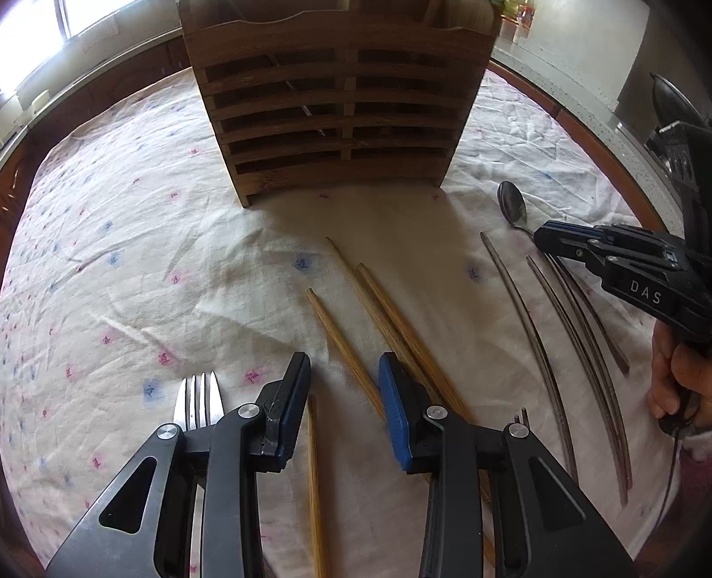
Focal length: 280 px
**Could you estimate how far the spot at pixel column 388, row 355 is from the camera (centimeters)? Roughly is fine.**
Somewhere near 12 centimeters.

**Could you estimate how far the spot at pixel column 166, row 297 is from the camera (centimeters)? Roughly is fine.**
Somewhere near 13 centimeters.

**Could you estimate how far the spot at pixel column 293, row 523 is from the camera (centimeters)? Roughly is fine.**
Somewhere near 9 centimeters.

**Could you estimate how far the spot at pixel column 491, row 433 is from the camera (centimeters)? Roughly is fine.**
Somewhere near 7 centimeters.

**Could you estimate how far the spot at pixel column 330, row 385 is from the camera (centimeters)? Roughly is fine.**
Somewhere near 12 centimeters.

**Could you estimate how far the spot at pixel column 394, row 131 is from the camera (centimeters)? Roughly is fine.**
Somewhere near 14 centimeters.

